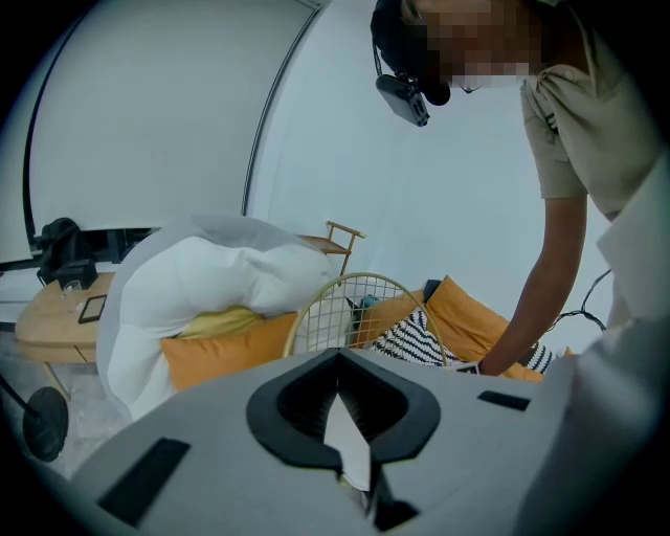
Query: i need the depth for the surface at <371, 337>
Use cm.
Result: Maybe 73.2 centimetres.
Query: i need the depth for the surface at <345, 176>
Use cm.
Result: Maybe 105.0 centimetres.
Query: i need the depth for the surface at <449, 155>
Use cm.
Result: Maybe 89.3 centimetres.
Query: i need the depth for the surface at <426, 277>
Use cm.
Result: Maybe 113.4 centimetres.
Query: i need the depth for the surface at <337, 144>
Use cm.
Result: Maybe 89.7 centimetres.
